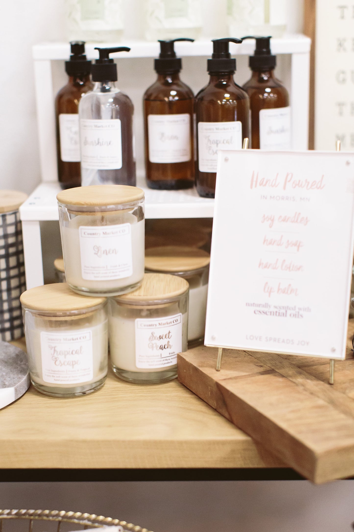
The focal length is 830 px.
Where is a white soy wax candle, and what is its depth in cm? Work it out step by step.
Pixel: (65, 340)
Edges: (52, 284), (78, 394)
Apparent span = √((78 - 52)² + (394 - 284)²) = 113 px
Physical span ≈ 11.0 cm
Depth = focal length × physical span / apparent span = 830 × 11.0 / 113 = 80.8 cm
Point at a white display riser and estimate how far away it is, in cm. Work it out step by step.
Pixel: (154, 198)
Edges: (20, 209), (309, 56)
Apparent span = √((309 - 20)² + (209 - 56)²) = 327 px
Physical span ≈ 38.3 cm
Depth = focal length × physical span / apparent span = 830 × 38.3 / 327 = 97.2 cm
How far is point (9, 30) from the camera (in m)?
1.064
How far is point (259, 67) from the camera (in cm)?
93.8
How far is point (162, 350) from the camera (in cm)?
83.6
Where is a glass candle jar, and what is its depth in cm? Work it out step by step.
Pixel: (102, 238)
Edges: (99, 184), (105, 295)
Apparent span = √((105 - 99)² + (295 - 184)²) = 111 px
Physical span ≈ 10.6 cm
Depth = focal length × physical span / apparent span = 830 × 10.6 / 111 = 79.3 cm
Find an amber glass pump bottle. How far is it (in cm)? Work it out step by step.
Pixel: (219, 116)
Edges: (208, 196), (228, 39)
Apparent span = √((228 - 208)² + (196 - 39)²) = 158 px
Physical span ≈ 16.9 cm
Depth = focal length × physical span / apparent span = 830 × 16.9 / 158 = 88.8 cm
